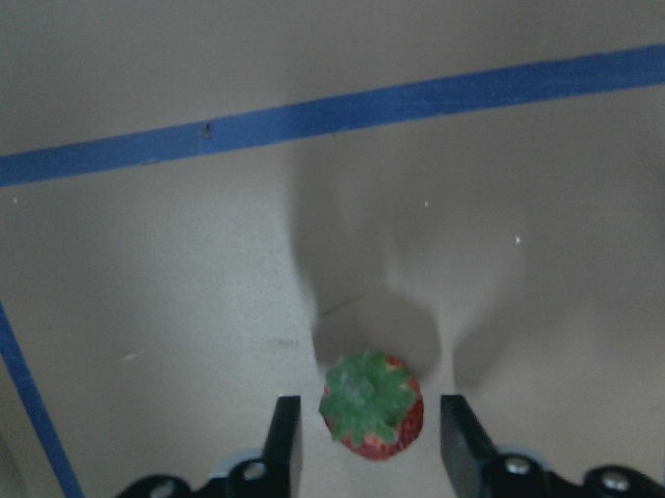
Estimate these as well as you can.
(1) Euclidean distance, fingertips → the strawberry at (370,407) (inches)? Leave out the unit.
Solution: 1.1
